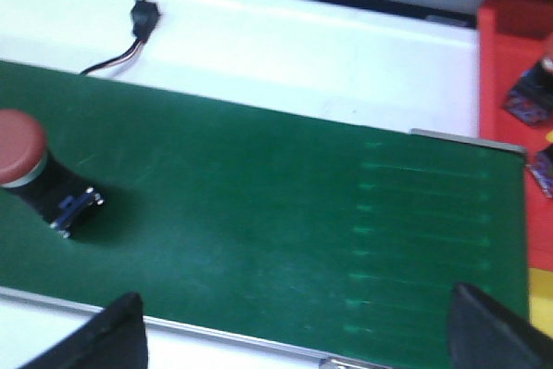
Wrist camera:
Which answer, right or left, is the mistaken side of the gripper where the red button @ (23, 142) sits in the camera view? Right.
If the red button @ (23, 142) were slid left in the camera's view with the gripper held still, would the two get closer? No.
